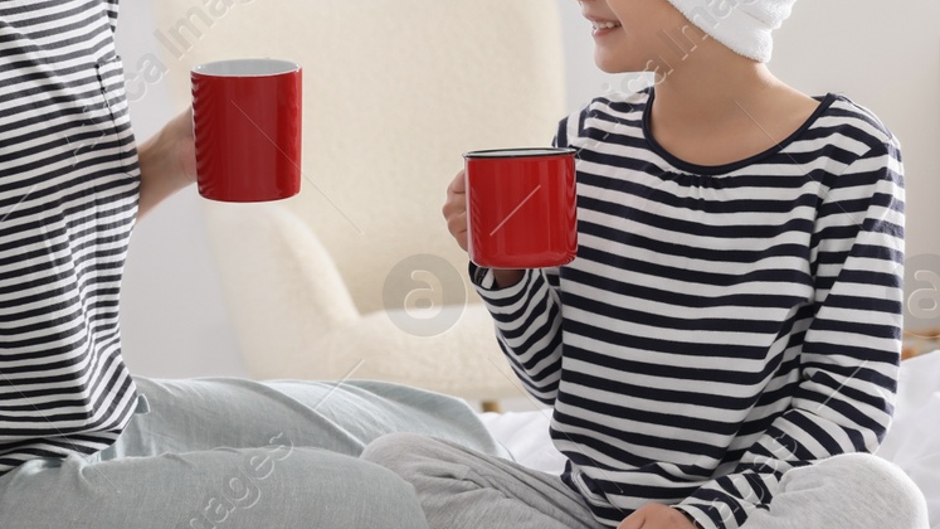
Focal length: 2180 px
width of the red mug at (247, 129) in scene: 0.08 m
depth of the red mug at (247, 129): 1.68 m
